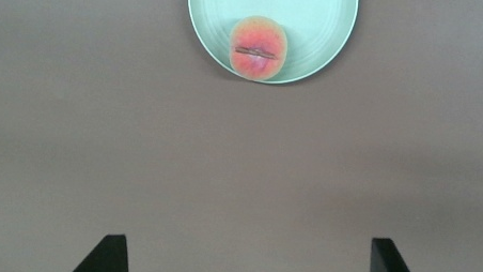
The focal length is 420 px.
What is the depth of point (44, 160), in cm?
61.0
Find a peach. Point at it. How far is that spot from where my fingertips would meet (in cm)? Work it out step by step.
Where the fingertips would meet: pixel (253, 246), depth: about 16.4 cm
Peach: pixel (258, 38), depth: about 51.5 cm
Ahead = object depth - fingertip depth = 51.5 - 16.4 = 35.1 cm
Right of the fingertips: about -1.7 cm
Down from the fingertips: about -13.2 cm
Distance = sqrt(ahead^2 + right^2 + down^2) = sqrt(35.1^2 + (-1.7)^2 + (-13.2)^2) = 37.5 cm
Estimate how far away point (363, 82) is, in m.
0.59
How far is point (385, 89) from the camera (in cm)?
58.8
